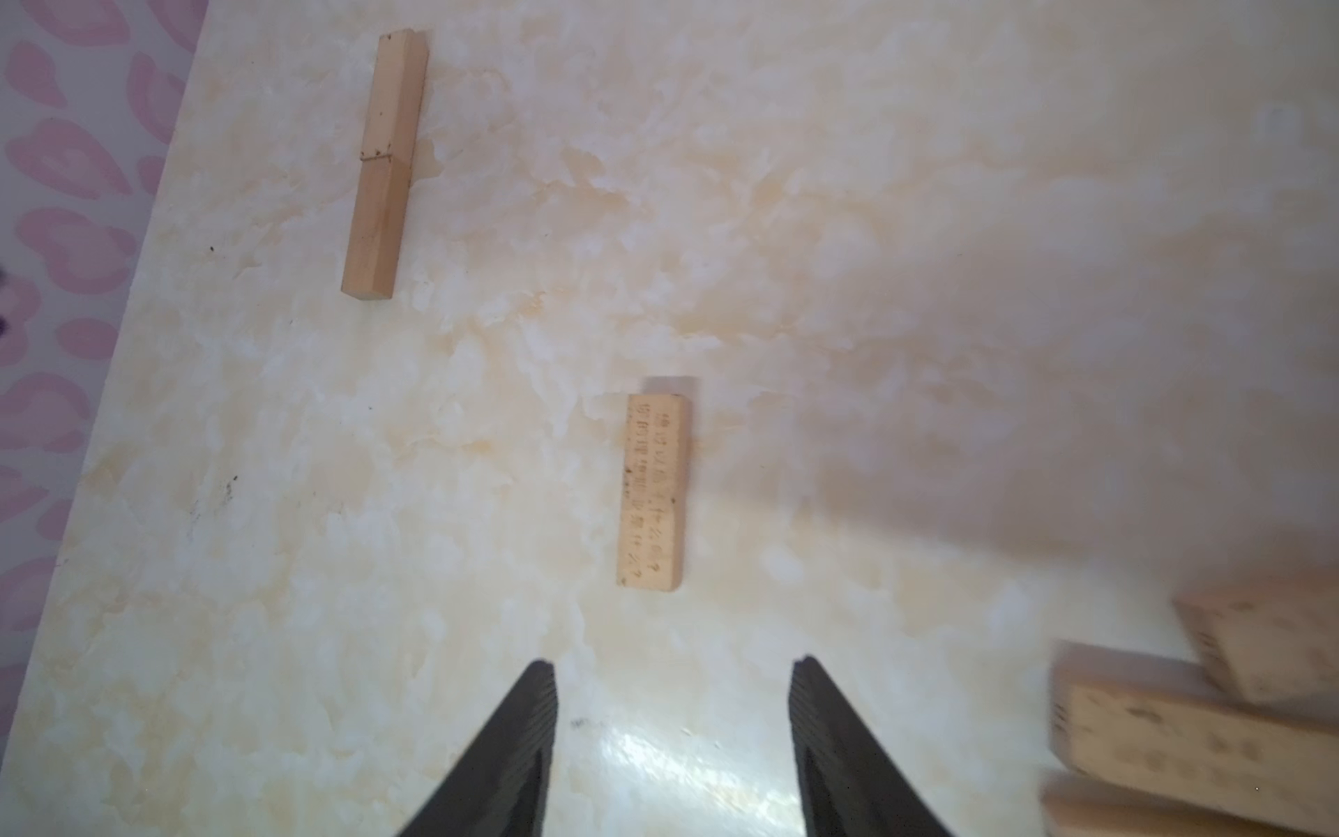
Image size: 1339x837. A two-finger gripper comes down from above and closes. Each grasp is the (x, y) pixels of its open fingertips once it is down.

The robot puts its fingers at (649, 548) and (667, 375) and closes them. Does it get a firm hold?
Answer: No

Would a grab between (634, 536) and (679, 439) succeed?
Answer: No

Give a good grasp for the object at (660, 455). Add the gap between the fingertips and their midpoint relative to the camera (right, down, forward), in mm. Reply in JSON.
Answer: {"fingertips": [[606, 486], [709, 494]], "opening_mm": 48, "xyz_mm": [-3, 29, 206]}

